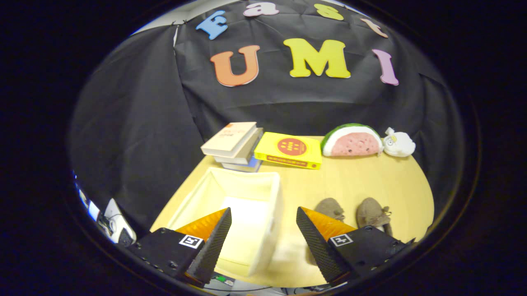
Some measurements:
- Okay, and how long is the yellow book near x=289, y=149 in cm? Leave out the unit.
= 26.9
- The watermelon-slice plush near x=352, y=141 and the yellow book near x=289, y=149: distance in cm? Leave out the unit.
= 27.2
